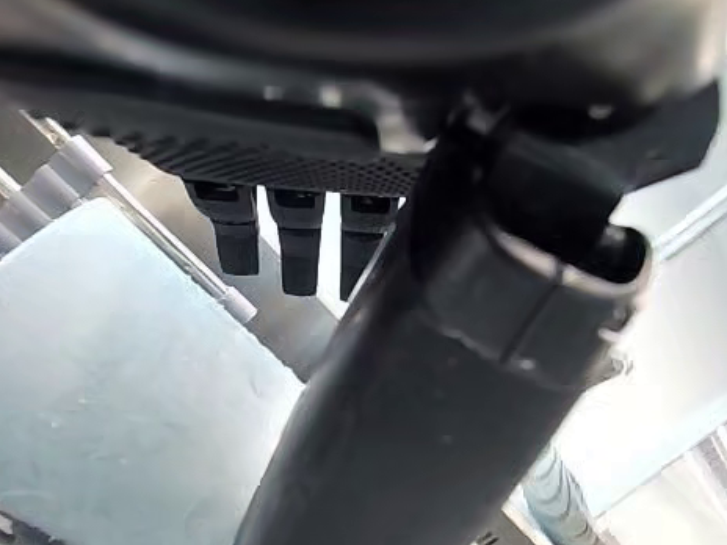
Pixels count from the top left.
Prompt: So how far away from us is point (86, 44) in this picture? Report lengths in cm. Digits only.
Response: 4.9

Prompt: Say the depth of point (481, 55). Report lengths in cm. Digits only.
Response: 4.7

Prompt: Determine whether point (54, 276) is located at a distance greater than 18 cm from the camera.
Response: No.

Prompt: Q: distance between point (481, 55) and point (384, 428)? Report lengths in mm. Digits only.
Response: 44

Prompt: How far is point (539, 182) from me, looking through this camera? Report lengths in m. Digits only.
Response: 0.051

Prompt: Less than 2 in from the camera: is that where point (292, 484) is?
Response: No.

